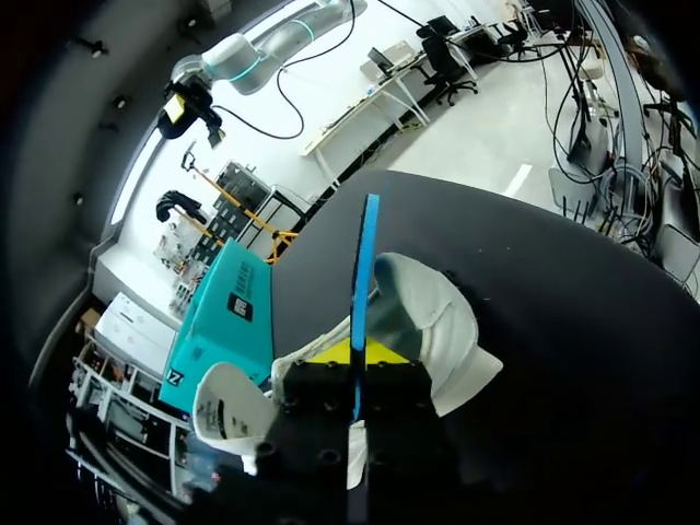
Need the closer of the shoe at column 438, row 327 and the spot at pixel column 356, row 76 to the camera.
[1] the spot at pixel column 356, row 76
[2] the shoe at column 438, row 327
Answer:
2
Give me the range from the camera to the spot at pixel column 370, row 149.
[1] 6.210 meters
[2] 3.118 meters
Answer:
2
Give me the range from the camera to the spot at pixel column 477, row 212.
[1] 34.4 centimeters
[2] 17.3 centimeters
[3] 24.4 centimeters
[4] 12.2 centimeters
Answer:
3
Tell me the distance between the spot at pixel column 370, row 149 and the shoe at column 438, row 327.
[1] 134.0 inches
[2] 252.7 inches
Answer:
1
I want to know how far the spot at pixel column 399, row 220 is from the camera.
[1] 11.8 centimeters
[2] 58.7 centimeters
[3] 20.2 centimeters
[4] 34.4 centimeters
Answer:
4
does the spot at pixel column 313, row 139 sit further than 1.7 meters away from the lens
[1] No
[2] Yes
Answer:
2
